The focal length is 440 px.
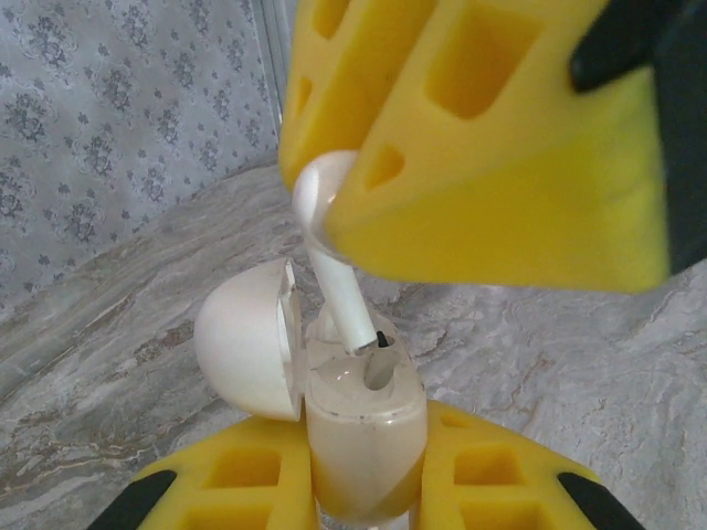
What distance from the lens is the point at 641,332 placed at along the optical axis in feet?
1.14

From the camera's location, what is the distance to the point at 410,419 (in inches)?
2.53

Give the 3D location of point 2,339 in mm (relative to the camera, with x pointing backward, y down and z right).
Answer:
(-413, 71, -343)

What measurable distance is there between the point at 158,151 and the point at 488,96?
0.66 metres

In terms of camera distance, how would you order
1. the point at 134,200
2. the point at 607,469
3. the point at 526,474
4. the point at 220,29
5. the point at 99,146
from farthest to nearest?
the point at 220,29
the point at 134,200
the point at 99,146
the point at 607,469
the point at 526,474

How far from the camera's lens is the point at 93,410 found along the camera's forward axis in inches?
13.08

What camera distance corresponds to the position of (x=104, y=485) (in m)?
0.28

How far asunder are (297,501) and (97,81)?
61.4cm

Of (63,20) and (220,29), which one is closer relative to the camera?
(63,20)

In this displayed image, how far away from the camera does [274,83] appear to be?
793 millimetres

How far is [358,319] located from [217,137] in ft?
2.32

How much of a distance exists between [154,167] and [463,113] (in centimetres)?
65.4

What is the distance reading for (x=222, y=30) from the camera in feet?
2.22

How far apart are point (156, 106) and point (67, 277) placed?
0.864 ft

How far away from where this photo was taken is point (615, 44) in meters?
0.03

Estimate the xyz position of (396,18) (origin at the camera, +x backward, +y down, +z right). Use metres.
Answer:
(-0.059, -0.034, 0.005)

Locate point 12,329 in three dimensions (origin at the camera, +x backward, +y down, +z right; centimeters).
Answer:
(-42.5, 6.3, -34.3)

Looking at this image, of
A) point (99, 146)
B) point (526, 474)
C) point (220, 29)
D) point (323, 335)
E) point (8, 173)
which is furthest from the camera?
point (220, 29)

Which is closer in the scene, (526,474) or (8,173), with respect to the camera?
(526,474)

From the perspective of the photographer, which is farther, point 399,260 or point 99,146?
point 99,146

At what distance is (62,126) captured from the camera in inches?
19.48

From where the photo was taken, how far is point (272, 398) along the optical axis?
0.07 metres

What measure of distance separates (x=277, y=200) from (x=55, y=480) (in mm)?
415
